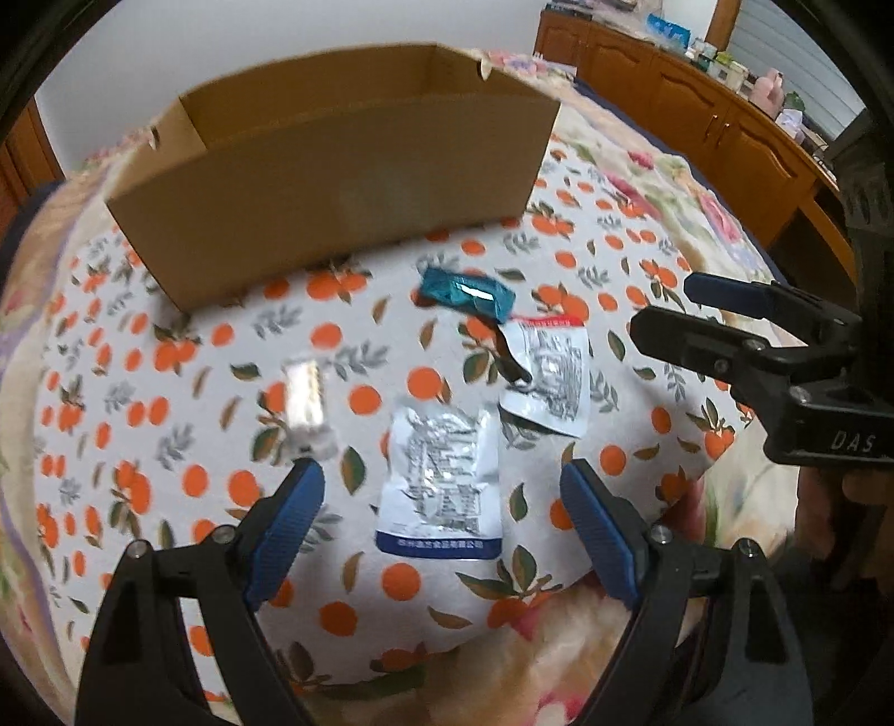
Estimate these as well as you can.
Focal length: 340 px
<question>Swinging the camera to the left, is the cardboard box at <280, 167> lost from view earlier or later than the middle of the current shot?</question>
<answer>later</answer>
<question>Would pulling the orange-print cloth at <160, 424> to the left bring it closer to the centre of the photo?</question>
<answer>no</answer>
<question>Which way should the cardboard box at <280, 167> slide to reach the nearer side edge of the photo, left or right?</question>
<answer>left</answer>
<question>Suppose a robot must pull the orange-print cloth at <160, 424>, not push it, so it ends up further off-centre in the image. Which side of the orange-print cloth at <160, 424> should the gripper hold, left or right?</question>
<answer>left</answer>
